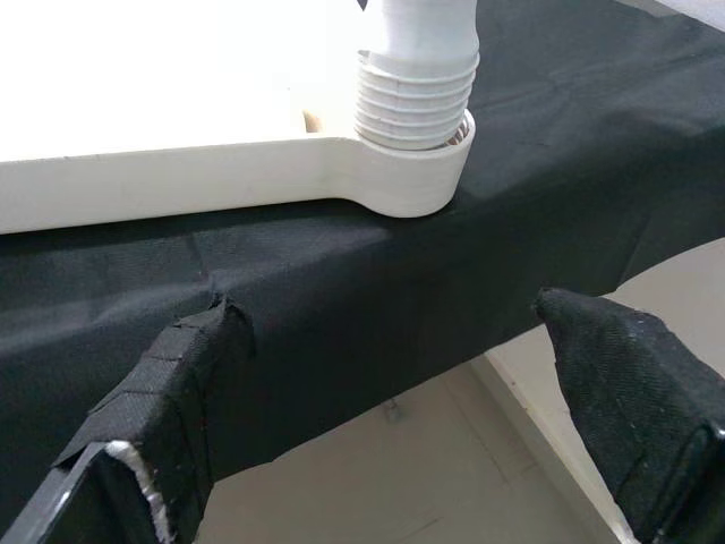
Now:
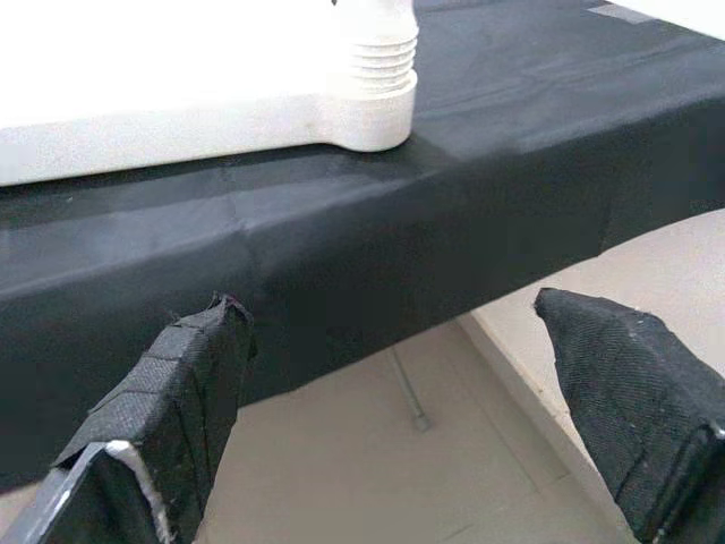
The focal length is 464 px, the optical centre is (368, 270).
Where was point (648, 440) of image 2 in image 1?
on the gripper
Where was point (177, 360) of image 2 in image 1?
on the gripper
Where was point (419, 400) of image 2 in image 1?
hidden
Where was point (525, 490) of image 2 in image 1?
[494, 481]
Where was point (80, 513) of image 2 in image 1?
on the gripper
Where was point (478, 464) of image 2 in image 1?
[449, 455]
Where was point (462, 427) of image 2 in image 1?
[434, 419]
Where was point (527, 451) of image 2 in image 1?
[497, 443]
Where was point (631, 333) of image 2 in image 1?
on the gripper
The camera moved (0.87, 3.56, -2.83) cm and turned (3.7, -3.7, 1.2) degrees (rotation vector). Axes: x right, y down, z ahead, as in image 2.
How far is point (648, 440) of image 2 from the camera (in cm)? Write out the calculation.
Match in image 1: it moves with the camera, so can't triangulate
Estimated depth: about 6.9 cm
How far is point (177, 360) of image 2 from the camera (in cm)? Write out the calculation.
Match in image 1: it moves with the camera, so can't triangulate
Estimated depth: about 7.3 cm
